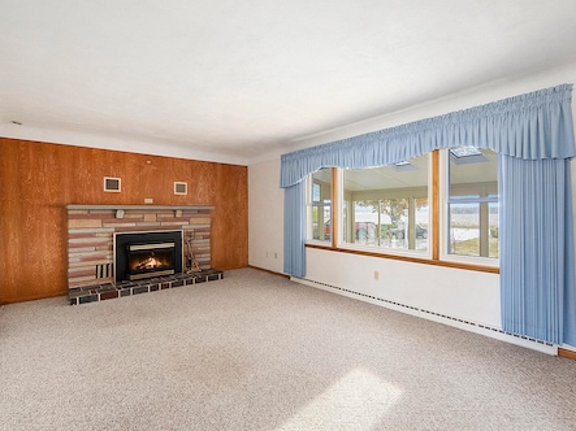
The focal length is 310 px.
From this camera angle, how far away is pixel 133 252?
17.0 ft

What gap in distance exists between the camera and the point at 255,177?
6428 millimetres

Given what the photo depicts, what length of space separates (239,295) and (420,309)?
2468mm

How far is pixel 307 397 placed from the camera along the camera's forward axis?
2.05m

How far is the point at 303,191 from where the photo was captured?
517 centimetres

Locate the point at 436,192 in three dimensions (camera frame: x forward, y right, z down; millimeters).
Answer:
(3307, 1664, -256)

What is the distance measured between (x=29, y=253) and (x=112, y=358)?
9.38 ft

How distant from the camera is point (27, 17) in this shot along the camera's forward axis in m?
1.95

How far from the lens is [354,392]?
6.80 ft

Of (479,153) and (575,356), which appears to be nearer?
(575,356)

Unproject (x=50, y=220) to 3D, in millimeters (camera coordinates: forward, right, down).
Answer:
(4706, -3317, 58)

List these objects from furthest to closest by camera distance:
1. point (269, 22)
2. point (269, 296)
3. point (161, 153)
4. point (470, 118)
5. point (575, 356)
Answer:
point (161, 153)
point (269, 296)
point (470, 118)
point (575, 356)
point (269, 22)

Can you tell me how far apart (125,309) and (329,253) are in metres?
2.77

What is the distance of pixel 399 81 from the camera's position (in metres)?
2.65

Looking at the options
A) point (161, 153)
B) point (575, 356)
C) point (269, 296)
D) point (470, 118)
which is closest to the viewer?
point (575, 356)

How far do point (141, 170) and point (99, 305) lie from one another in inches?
88.4

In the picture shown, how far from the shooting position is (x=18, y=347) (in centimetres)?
301

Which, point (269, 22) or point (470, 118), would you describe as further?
point (470, 118)

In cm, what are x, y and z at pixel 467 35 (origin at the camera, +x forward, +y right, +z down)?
(191, 118, -118)

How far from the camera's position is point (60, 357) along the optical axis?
277 centimetres

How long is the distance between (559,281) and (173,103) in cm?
397

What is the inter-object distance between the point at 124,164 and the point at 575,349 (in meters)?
6.06

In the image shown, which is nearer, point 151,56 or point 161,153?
point 151,56
